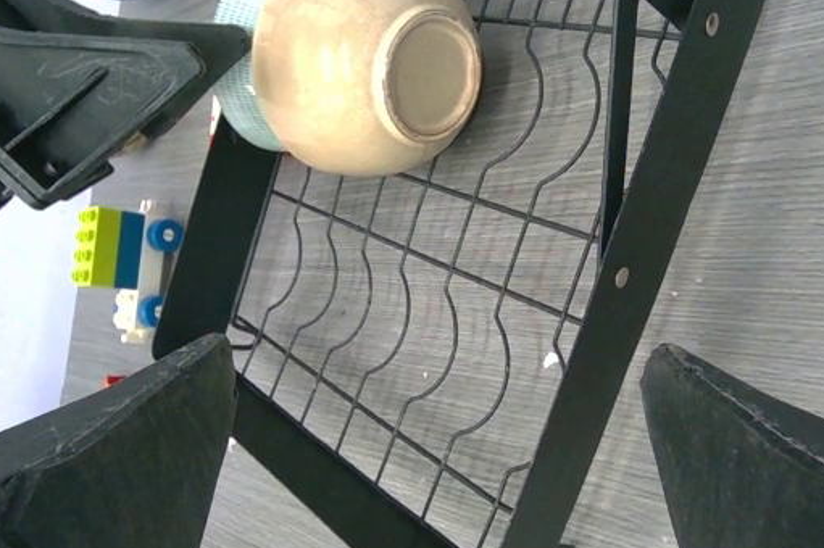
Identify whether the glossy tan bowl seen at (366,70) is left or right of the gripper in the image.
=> left
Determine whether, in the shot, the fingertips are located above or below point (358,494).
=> above
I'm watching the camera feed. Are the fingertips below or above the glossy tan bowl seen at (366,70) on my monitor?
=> below
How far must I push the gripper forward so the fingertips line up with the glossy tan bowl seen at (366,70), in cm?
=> roughly 17.2 centimeters
